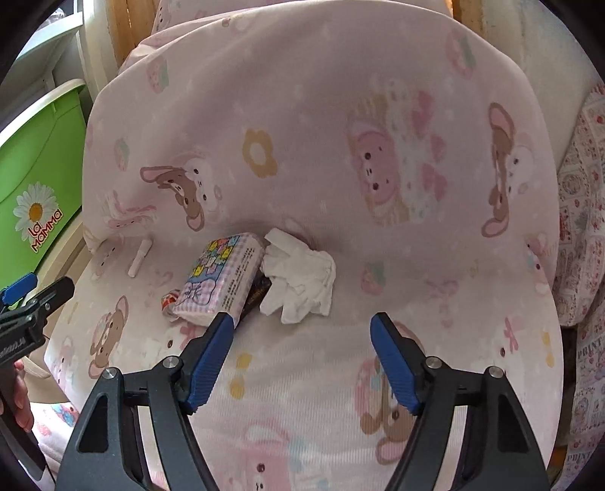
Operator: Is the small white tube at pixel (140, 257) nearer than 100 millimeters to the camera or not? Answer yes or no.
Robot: no
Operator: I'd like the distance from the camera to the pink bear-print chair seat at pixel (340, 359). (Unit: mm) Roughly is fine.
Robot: It's roughly 143 millimeters from the lens.
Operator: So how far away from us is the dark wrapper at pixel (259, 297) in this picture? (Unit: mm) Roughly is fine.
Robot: The depth is 171 millimeters.
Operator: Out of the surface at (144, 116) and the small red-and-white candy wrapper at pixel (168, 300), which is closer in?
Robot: The surface at (144, 116) is closest.
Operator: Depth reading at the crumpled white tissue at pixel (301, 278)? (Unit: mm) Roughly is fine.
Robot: Estimated at 162 millimeters.
